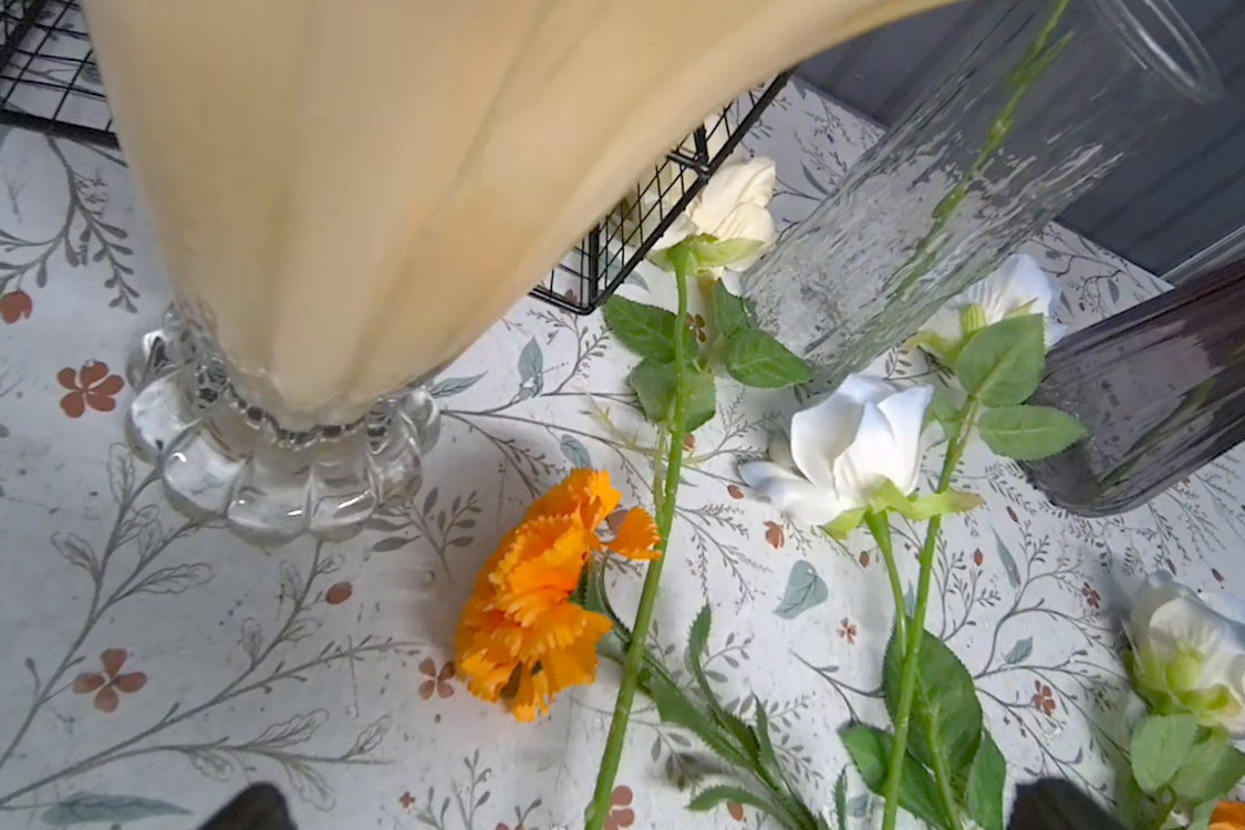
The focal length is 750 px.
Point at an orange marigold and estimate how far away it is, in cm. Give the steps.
Pixel: (527, 634)
Opposite edges: (498, 701), (609, 481)
Size in pixels = √((609 − 498)² + (701 − 481)²) = 246 px
Actual size ≈ 7.4 cm
Distance from the camera = focal length × actual size ÷ size in pixels = 750 × 7.4 ÷ 246 = 22.6 cm
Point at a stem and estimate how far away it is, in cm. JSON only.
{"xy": [674, 441], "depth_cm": 28.9}
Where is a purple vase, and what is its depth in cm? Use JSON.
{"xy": [1175, 376], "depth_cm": 39.6}
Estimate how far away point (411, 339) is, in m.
0.16
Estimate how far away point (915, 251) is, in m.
0.32
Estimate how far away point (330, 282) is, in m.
0.13
